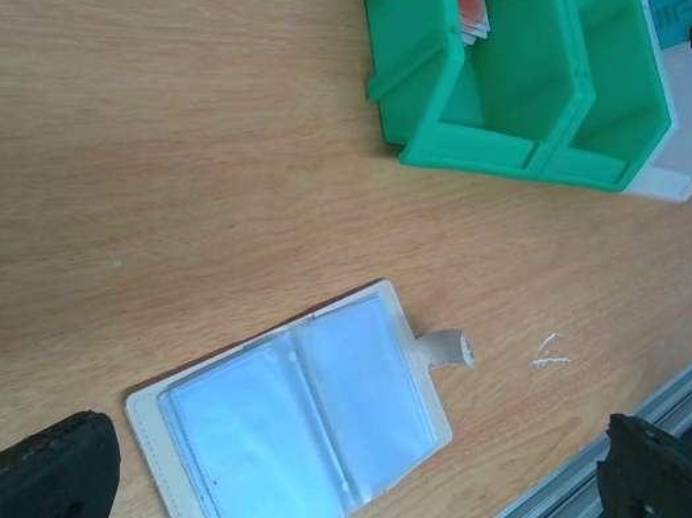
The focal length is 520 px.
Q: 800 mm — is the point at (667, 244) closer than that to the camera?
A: Yes.
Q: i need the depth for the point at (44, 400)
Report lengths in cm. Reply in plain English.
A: The distance between the lens and the point at (44, 400) is 20.4 cm.
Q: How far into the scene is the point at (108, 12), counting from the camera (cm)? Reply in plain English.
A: Measured from the camera, the point at (108, 12) is 25.2 cm away.
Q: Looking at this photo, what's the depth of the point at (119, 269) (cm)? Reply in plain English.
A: The camera is separated from the point at (119, 269) by 23.0 cm.
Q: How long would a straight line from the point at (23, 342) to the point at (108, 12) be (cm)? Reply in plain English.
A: The 3D distance between the point at (23, 342) and the point at (108, 12) comes to 16.1 cm.
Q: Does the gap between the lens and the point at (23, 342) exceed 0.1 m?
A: Yes.
